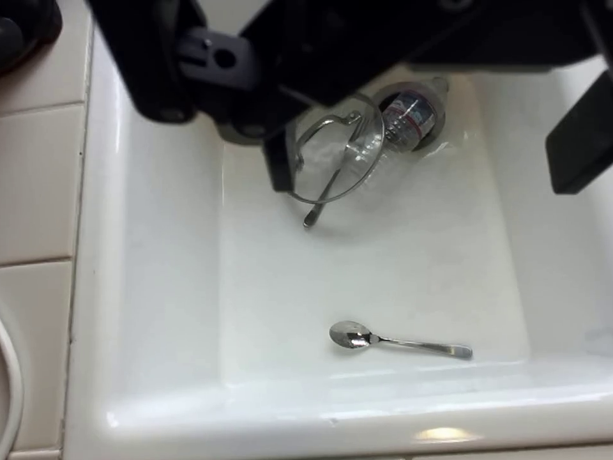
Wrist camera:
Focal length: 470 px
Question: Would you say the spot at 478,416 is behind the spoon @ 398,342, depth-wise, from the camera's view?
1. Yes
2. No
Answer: 2

